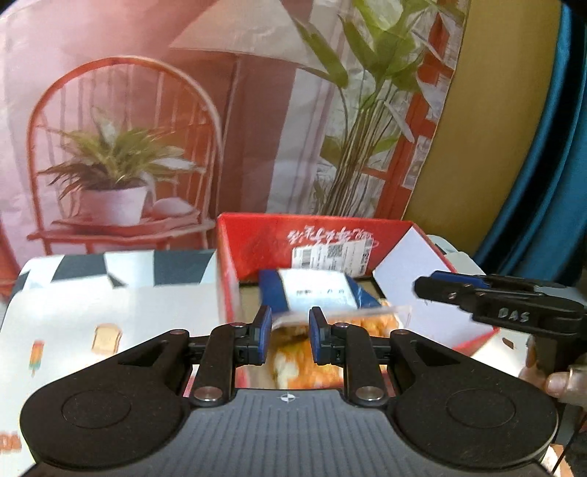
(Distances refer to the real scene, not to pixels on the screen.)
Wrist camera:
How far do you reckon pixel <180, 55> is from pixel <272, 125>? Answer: ~21.3 cm
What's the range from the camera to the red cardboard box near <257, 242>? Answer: ~34.5 cm
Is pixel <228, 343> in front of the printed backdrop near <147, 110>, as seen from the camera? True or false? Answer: true
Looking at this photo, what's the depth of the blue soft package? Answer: ~33.4 cm
